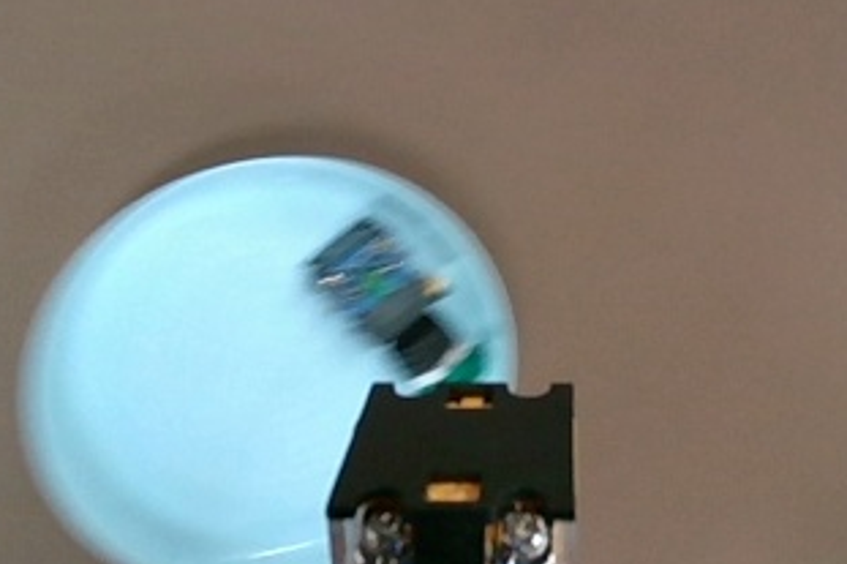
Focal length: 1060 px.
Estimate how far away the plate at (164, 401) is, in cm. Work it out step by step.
True size ≈ 19.0 cm
Opposite edges: (85, 545), (419, 187)
Size in pixels = √((419 - 85)² + (545 - 187)²) = 490 px
Depth = focal length × true size / size in pixels = 1060 × 19.0 / 490 = 41.1 cm
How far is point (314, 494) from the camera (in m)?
0.450
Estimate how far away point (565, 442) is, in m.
0.139
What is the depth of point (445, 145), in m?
0.437
